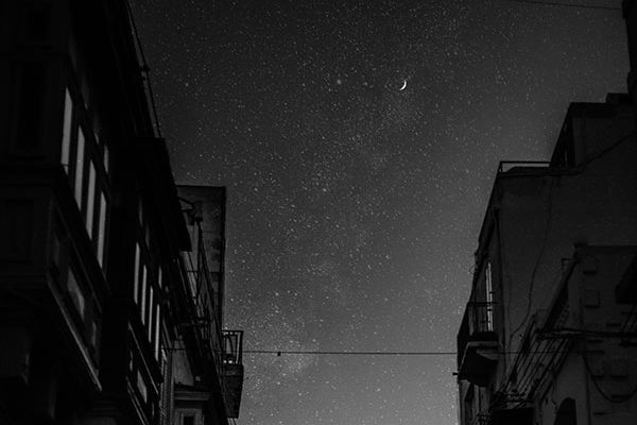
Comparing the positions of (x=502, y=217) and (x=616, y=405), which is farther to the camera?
(x=502, y=217)

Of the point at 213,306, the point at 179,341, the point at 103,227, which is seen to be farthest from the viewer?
the point at 213,306

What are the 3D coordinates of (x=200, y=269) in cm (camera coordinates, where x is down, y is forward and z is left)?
(146, 3947, 304)

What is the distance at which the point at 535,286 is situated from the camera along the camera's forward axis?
1500 inches

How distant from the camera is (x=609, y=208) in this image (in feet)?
123

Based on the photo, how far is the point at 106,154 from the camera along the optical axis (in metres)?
22.4

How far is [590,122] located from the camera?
124ft

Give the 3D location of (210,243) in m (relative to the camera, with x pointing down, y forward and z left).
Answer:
(1.02, 50.22, 3.52)

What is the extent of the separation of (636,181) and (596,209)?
1.19 meters

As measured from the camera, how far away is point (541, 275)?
38.3 meters

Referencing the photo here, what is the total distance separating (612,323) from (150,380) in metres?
8.65

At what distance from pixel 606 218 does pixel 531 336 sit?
17.7 ft

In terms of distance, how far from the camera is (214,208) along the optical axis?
1986 inches

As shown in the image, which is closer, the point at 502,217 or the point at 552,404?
the point at 552,404

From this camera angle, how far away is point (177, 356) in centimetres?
3400

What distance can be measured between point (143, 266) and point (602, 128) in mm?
16254

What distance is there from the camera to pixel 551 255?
38156 mm

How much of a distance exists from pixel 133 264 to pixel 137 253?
717mm

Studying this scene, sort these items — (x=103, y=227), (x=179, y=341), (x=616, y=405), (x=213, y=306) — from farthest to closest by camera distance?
(x=213, y=306)
(x=179, y=341)
(x=616, y=405)
(x=103, y=227)

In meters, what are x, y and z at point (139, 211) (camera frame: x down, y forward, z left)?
(-0.01, 24.48, 2.85)

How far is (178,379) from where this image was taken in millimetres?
34938

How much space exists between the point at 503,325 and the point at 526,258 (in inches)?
70.3

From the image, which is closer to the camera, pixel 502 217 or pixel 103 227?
pixel 103 227
